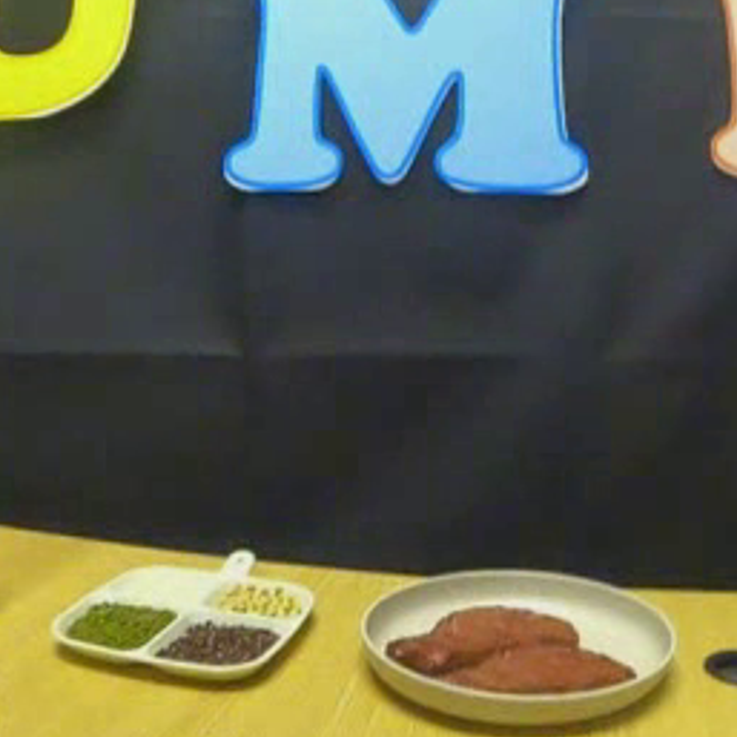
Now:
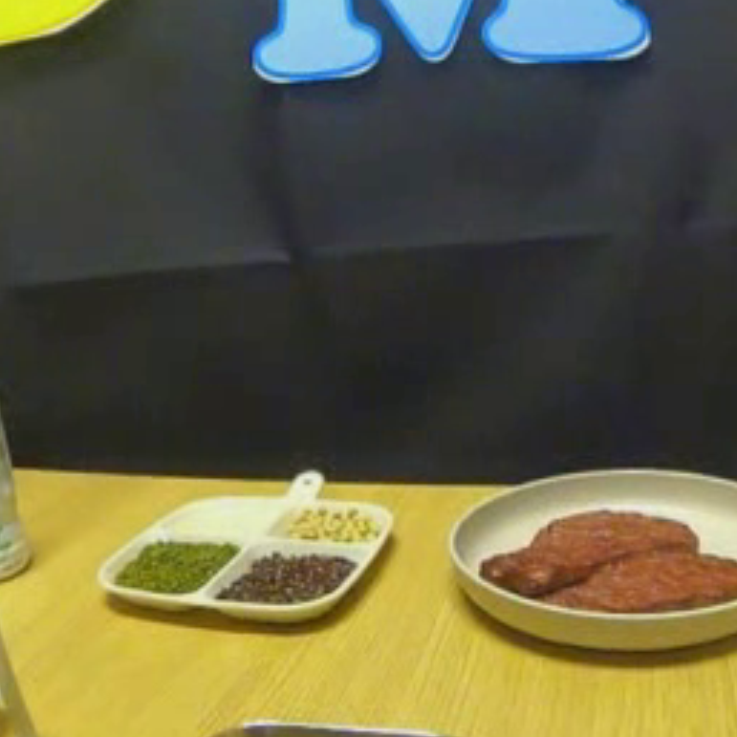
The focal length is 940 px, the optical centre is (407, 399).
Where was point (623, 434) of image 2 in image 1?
[522, 539]
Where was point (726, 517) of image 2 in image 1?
[605, 618]
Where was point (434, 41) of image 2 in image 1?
[390, 164]
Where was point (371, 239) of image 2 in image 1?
[312, 340]
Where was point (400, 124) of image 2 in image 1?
[350, 238]
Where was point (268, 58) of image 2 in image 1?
[237, 166]
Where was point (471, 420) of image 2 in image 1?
[389, 516]
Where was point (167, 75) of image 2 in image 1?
[143, 169]
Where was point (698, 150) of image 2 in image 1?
[620, 283]
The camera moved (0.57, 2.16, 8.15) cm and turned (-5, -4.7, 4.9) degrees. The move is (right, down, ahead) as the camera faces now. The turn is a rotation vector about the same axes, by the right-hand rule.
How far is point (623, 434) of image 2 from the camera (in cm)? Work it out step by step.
In image 1: (522, 539)
Lens distortion: too large to triangulate
Depth by eye ≈ 82.8 cm
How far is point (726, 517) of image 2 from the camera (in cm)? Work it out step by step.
In image 1: (605, 618)
Lens distortion: too large to triangulate
Depth by eye ≈ 56.1 cm
